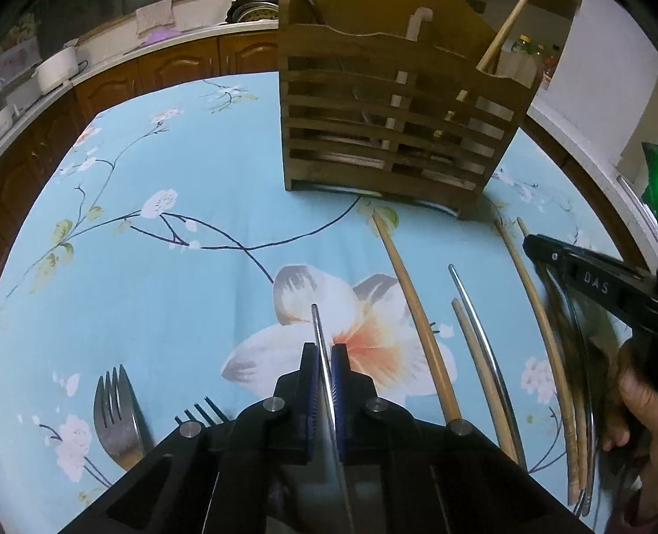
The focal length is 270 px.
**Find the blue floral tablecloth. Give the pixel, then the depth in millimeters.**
(x=167, y=290), 134 mm

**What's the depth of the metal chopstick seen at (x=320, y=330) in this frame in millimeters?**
From the viewpoint of this photo, the metal chopstick seen at (x=320, y=330) is 132 mm away.

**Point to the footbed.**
I can't spot any footbed.

